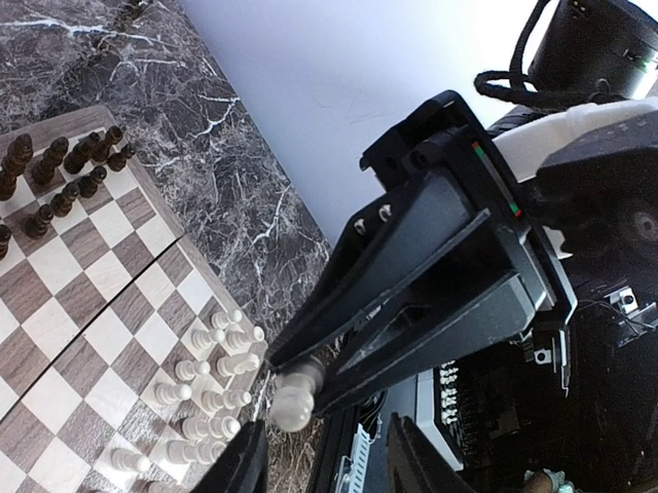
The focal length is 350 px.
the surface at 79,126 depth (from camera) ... 23 centimetres
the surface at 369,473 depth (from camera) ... 46 centimetres
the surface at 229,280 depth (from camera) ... 37 centimetres
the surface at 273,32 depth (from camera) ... 54 centimetres
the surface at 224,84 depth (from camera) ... 52 centimetres
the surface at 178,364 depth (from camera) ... 24 centimetres
